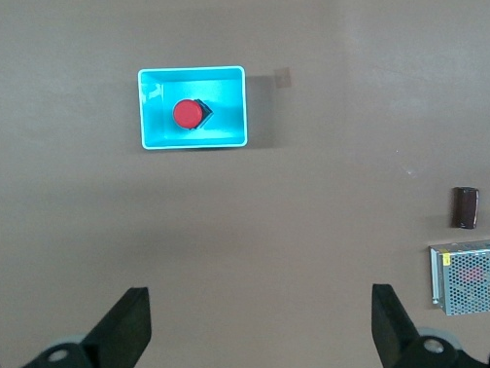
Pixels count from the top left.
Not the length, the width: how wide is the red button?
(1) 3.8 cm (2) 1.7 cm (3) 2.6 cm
1

